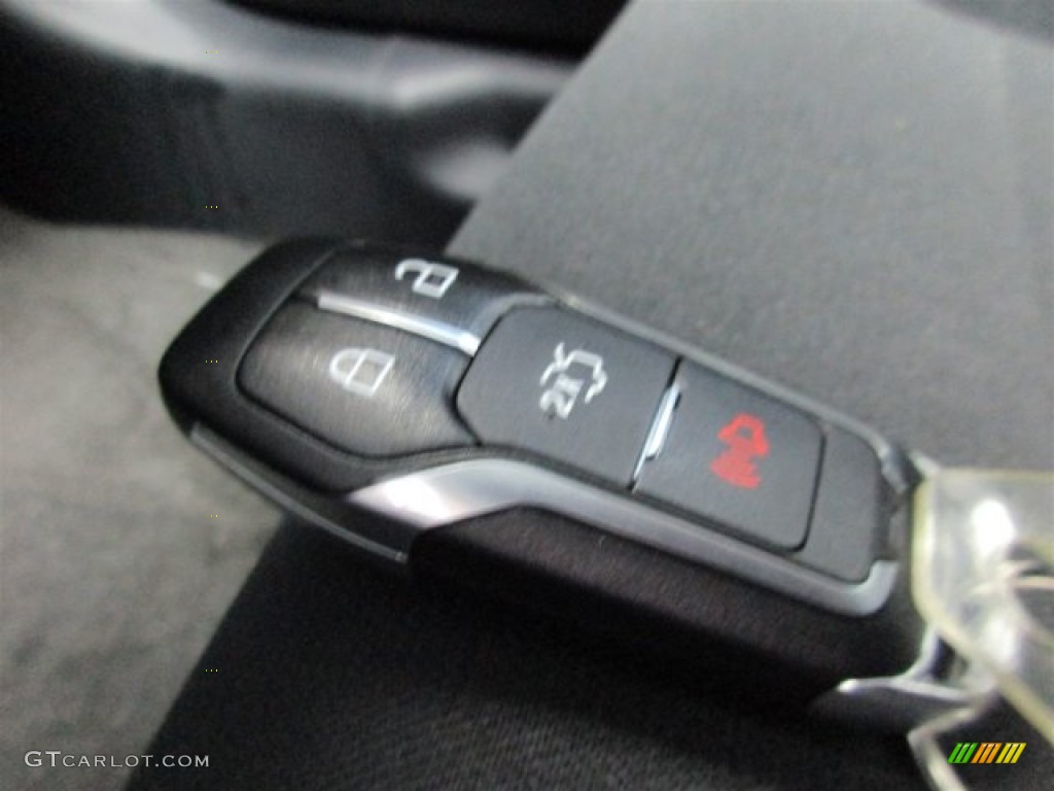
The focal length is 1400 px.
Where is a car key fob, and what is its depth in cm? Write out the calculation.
Location: (556, 455)
Edges: (191, 323), (919, 619)
Size in pixels = √((919 - 191)² + (619 - 323)²) = 786 px
Actual size ≈ 7.0 cm
Distance = focal length × actual size / size in pixels = 1400 × 7.0 / 786 = 12.5 cm
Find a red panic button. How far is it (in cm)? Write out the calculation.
Location: (736, 459)
Edges: (674, 382), (807, 523)
Size in pixels = √((807 - 674)² + (523 - 382)²) = 194 px
Actual size ≈ 1.7 cm
Distance = focal length × actual size / size in pixels = 1400 × 1.7 / 194 = 12.3 cm
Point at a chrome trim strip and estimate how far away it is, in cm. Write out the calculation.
Location: (612, 518)
Edges: (355, 492), (886, 589)
Size in pixels = √((886 - 355)² + (589 - 492)²) = 540 px
Actual size ≈ 4.7 cm
Distance = focal length × actual size / size in pixels = 1400 × 4.7 / 540 = 12.2 cm
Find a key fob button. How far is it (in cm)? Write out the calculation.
Location: (414, 288)
Edges: (309, 277), (538, 297)
Size in pixels = √((538 - 309)² + (297 - 277)²) = 230 px
Actual size ≈ 2.2 cm
Distance = focal length × actual size / size in pixels = 1400 × 2.2 / 230 = 13.4 cm
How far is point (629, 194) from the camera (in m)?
0.162
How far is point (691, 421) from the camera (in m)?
0.127
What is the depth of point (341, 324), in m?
0.131
